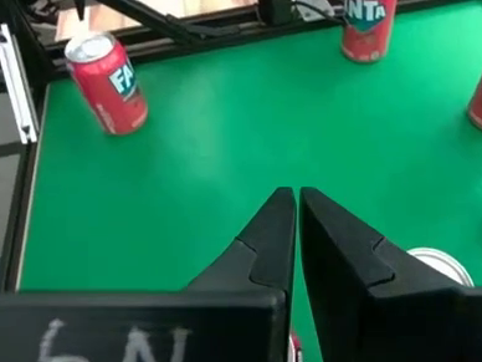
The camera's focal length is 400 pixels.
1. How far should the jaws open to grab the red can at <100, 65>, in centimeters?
6.3 centimeters wide.
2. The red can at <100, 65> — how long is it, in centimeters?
12.4 centimeters, roughly.
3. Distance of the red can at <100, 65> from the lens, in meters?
0.430 meters from the camera.
